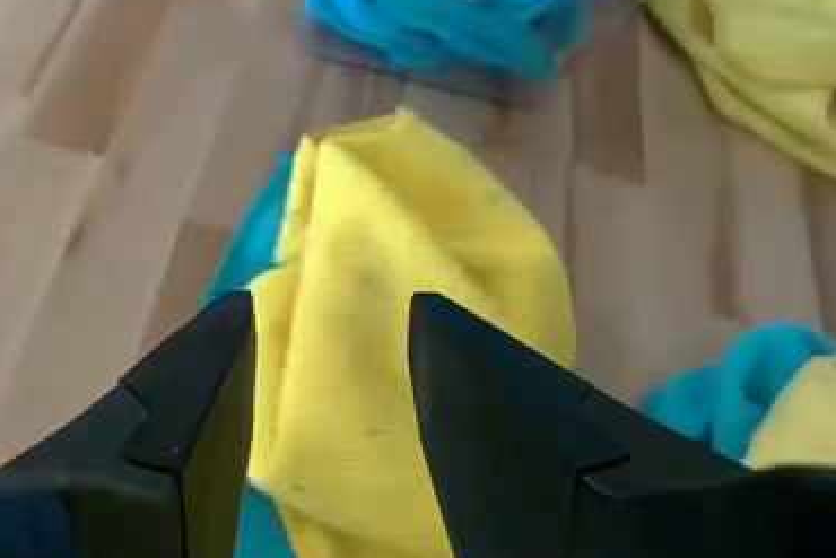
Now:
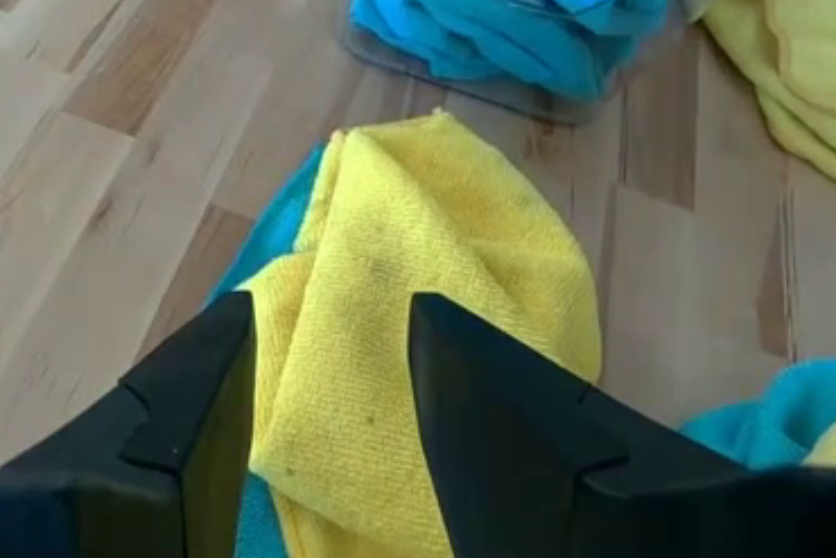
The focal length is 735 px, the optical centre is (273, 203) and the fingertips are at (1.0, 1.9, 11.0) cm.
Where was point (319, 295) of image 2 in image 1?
[308, 309]
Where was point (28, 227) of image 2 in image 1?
[4, 259]
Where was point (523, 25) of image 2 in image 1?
[474, 19]
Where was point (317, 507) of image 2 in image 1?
[324, 518]
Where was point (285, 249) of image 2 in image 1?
[267, 261]
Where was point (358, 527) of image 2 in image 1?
[363, 531]
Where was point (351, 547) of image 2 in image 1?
[358, 551]
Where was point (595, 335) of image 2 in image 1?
[570, 321]
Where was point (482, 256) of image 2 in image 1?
[459, 256]
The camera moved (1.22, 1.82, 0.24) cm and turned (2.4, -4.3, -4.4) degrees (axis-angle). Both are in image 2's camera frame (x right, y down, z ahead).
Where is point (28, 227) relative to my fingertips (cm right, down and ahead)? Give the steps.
Match in image 1: (4, 259)
Lens distortion: small
With the camera's turn undone = (4, 259) rotated by (-2.4, 4.3, 4.4) degrees = (60, 270)
Shift in y = 270 - 227 = 43 px
Pixels from centre = 270 - 203 = 67 px
Depth = (focal length × move down - pixels from centre × move ahead) / shift = (735 × 1.82 - 67 × 0.24) / 43 = (1337.7 - 16.08) / 43 = 1321.62 / 43 = 30.7 cm
Right of the camera = (x - centre x) × depth / focal length = (28 - 273) × 30.7 / 735 = -10.2 cm
Down from the camera = (y - centre y) × depth / focal length = (227 - 203) × 30.7 / 735 = 1.0 cm
From the fingertips = (right, down, depth) - fingertips = (-10.2, 1.0, 30.7) - (1.0, 1.9, 11.0) = (-11.2, -0.9, 19.7) cm
Between the fingers? no
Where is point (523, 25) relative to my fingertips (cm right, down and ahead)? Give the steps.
Match in image 1: (474, 19)
Lens distortion: small
With the camera's turn undone = (474, 19) rotated by (-2.4, 4.3, 4.4) degrees = (545, 66)
Shift in y = 66 - 25 = 41 px
Pixels from centre = 66 - 203 = -137 px
Depth = (focal length × move down - pixels from centre × move ahead) / shift = (735 × 1.82 - (-137) × 0.24) / 41 = (1337.7 - (-32.88)) / 41 = 1370.58 / 41 = 33.4 cm
Right of the camera = (x - centre x) × depth / focal length = (523 - 273) × 33.4 / 735 = 11.4 cm
Down from the camera = (y - centre y) × depth / focal length = (25 - 203) × 33.4 / 735 = -8.1 cm
From the fingertips = (right, down, depth) - fingertips = (11.4, -8.1, 33.4) - (1.0, 1.9, 11.0) = (10.4, -10.0, 22.4) cm
Between the fingers? no
